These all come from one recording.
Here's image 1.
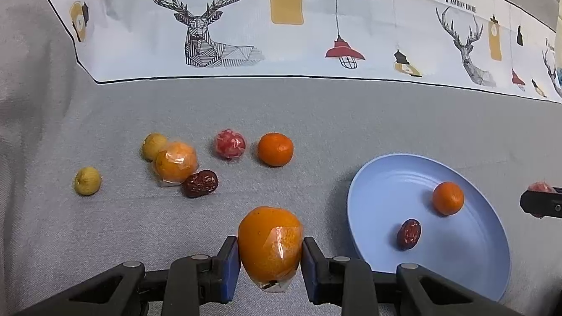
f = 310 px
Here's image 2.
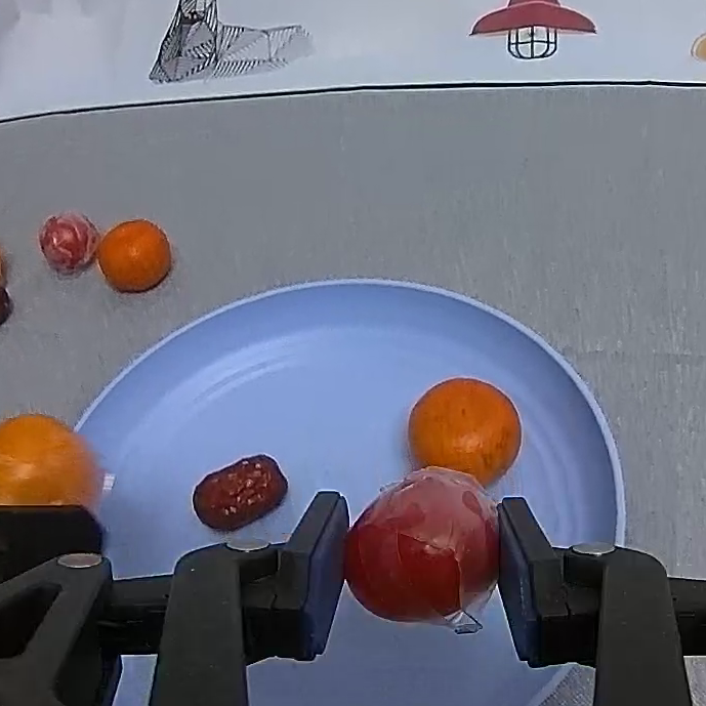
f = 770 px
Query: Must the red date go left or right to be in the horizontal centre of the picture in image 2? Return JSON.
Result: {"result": "right"}
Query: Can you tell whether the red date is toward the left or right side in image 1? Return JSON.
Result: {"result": "right"}
